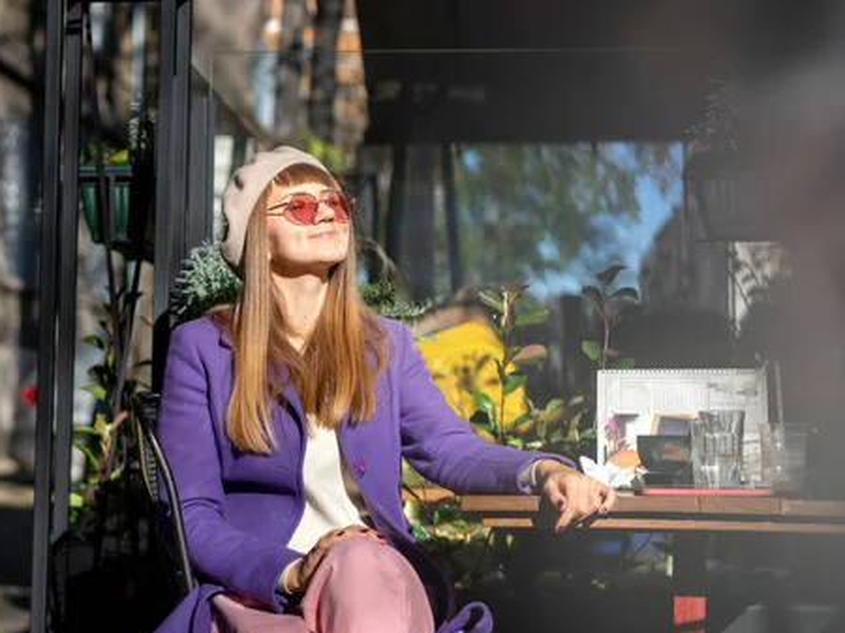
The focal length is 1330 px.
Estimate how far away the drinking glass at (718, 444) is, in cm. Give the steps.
Opposite edges: (719, 409), (715, 488)
True size ≈ 20.1 cm
Size in the image = √((719 − 715)² + (488 − 409)²) = 79 px
Distance = focal length × true size / size in the image = 1330 × 20.1 / 79 = 338.4 cm
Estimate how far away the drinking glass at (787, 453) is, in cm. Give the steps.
Opposite edges: (784, 423), (784, 492)
True size ≈ 17.4 cm
Size in the image = 492 − 423 = 69 px
Distance = focal length × true size / size in the image = 1330 × 17.4 / 69 = 335.4 cm
